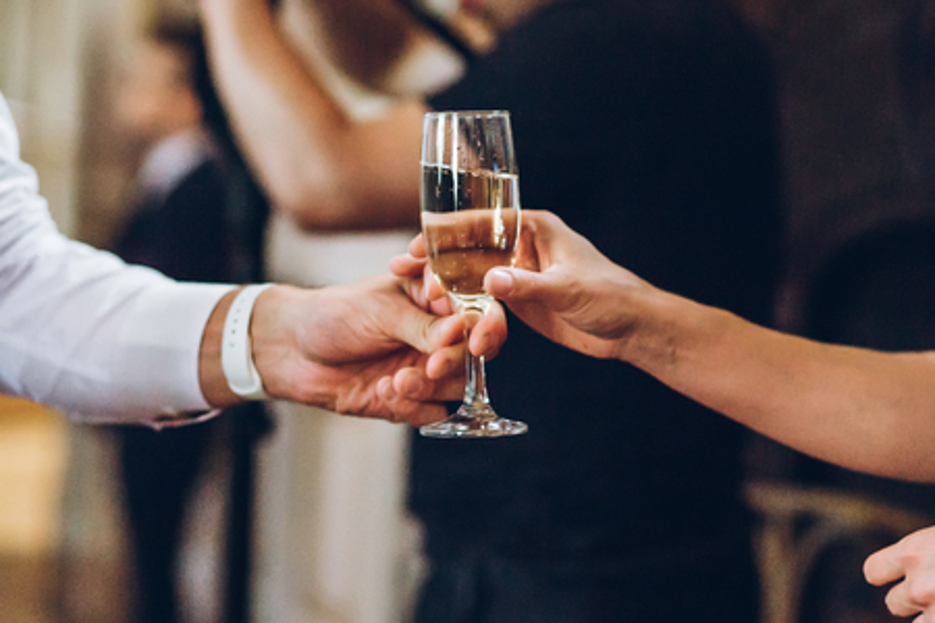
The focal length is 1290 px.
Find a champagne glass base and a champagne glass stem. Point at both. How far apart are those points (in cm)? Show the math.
Champagne glass base: at (474, 424), depth ≈ 78.0 cm
Champagne glass stem: at (474, 364), depth ≈ 80.3 cm
Offset across the image ≈ 3.5 cm
Depth offset = 80.3 − 78.0 = 2.3 cm
Total distance = √(offset across the image² + depth offset²) = √(3.5² + 2.3²) = 4.2 cm
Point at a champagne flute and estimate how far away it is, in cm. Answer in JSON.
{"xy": [470, 235], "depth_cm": 73.1}
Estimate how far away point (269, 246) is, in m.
0.990
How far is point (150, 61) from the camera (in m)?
0.964
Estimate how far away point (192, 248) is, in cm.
98.2
